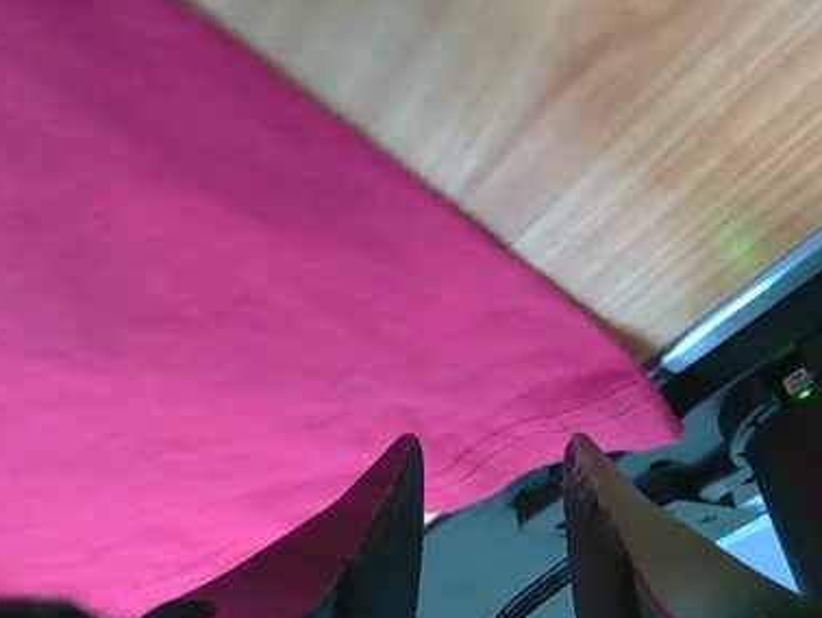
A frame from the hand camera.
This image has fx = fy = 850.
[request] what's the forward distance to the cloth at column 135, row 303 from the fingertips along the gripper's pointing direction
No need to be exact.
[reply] approximately 0.02 meters
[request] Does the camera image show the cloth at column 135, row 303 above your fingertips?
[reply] yes
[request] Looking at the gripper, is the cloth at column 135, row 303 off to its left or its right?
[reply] left
